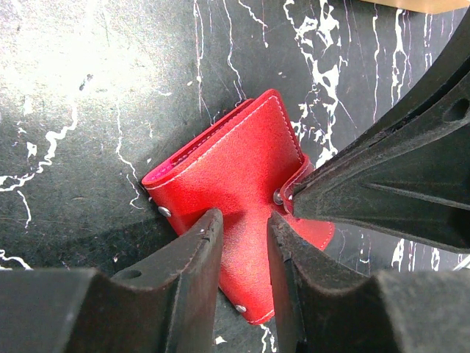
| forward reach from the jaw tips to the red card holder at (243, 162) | 2.2 centimeters |
